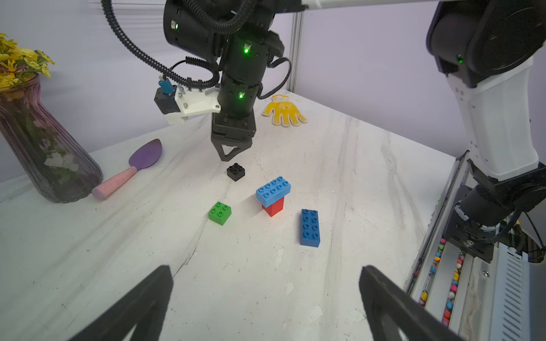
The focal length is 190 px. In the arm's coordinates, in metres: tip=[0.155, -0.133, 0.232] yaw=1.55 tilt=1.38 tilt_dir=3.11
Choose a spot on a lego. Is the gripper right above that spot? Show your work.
Lego: at (310, 216)
Going straight down, the gripper lands: below the picture
Error right in the picture: about 0.089 m
Error up in the picture: about 0.200 m
Picture right, in the arm's axes = (cos(yaw), sin(yaw)) = (cos(1.55), sin(1.55)) = (0.021, 1.000)
Picture up, in the arm's axes = (-sin(yaw), cos(yaw)) = (-1.000, 0.021)
Move = error right * picture right + error up * picture up = 0.089 * (0.021, 1.000) + 0.200 * (-1.000, 0.021) = (-0.198, 0.093) m
Target = tip + move = (0.155, -0.133) + (-0.198, 0.093) = (-0.043, -0.040) m
Length of the move = sqrt((-0.198)^2 + 0.093^2) = 0.219 m
Lined up (within 0.02 m)? 0.219 >= 0.02, so no
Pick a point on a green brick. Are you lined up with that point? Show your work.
Green brick: at (220, 212)
Going straight down, the gripper lands: below the picture
Error right in the picture: about -0.087 m
Error up in the picture: about 0.201 m
Picture right, in the arm's axes = (cos(yaw), sin(yaw)) = (cos(1.55), sin(1.55)) = (0.021, 1.000)
Picture up, in the arm's axes = (-sin(yaw), cos(yaw)) = (-1.000, 0.021)
Move = error right * picture right + error up * picture up = -0.087 * (0.021, 1.000) + 0.201 * (-1.000, 0.021) = (-0.203, -0.083) m
Target = tip + move = (0.155, -0.133) + (-0.203, -0.083) = (-0.048, -0.216) m
Length of the move = sqrt((-0.203)^2 + (-0.083)^2) = 0.219 m
Lined up (within 0.02 m)? 0.219 >= 0.02, so no
